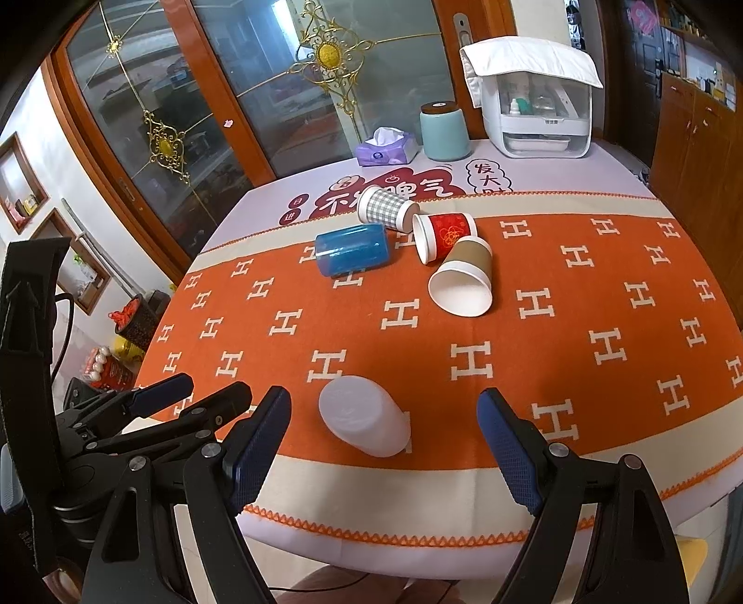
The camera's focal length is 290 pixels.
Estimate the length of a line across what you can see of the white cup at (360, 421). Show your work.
Real size ≈ 5.3 cm
Edge pixels: (341, 440), (389, 394)
Size in pixels = sqrt((389 - 341)^2 + (440 - 394)^2) = 66 px
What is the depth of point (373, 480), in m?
0.26
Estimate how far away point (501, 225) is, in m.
0.42
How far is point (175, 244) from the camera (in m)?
1.09
